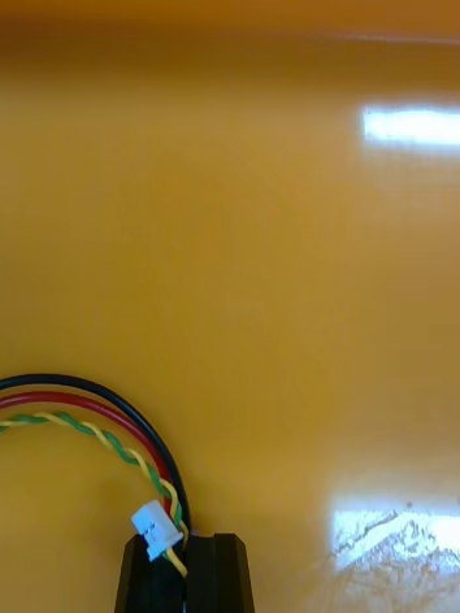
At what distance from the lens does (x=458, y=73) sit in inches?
3.71

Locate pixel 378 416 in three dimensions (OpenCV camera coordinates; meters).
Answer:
(0.030, 0.022, 0.108)

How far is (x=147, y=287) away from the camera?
0.315ft

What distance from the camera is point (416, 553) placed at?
11.7 centimetres

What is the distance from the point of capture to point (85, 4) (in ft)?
0.266

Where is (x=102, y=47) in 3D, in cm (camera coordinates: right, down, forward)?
(-2.2, -4.5, 8.6)

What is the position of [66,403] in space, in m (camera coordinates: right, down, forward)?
(-0.032, 0.019, 0.099)

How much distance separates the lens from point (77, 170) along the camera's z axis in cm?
9.0

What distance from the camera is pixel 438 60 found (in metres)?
0.093

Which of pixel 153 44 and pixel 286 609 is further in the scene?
pixel 286 609

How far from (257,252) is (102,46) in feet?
0.149

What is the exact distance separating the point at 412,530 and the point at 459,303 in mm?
51

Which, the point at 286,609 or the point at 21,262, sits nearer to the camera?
the point at 21,262

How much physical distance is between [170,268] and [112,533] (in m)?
0.058

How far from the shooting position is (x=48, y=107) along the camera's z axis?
8.7 centimetres

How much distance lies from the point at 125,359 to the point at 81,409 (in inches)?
0.54

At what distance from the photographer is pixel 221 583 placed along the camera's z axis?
90mm

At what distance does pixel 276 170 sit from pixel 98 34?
0.128 feet

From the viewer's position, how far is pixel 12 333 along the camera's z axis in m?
0.095

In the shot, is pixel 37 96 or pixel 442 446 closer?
pixel 37 96

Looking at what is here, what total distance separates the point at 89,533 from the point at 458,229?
96 millimetres
